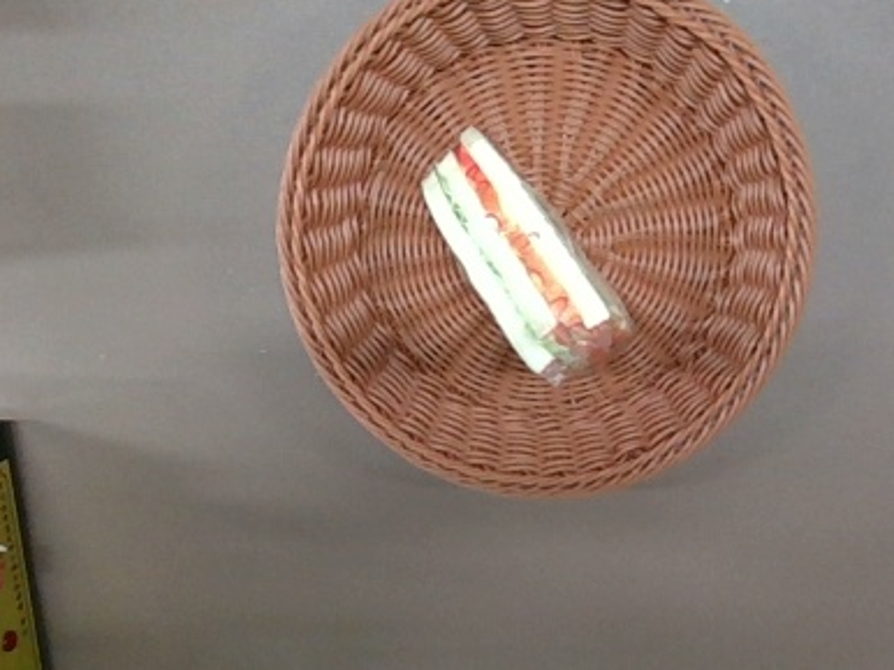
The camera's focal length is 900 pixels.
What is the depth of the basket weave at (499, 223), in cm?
48.8
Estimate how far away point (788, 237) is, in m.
0.484
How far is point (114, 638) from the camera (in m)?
0.638
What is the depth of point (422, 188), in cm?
52.5
